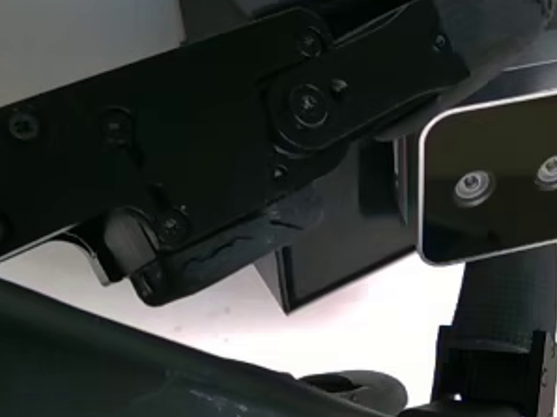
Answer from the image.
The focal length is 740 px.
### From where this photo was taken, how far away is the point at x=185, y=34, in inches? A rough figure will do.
It's roughly 6 inches from the lens.

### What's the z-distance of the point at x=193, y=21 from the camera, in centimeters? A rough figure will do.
It's roughly 15 centimeters from the lens.

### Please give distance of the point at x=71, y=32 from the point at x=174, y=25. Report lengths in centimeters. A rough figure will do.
About 2 centimeters apart.

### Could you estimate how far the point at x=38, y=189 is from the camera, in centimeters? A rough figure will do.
8 centimeters or so.

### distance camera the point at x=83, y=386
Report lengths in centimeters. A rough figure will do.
6 centimeters or so.

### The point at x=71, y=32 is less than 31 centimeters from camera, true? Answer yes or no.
yes

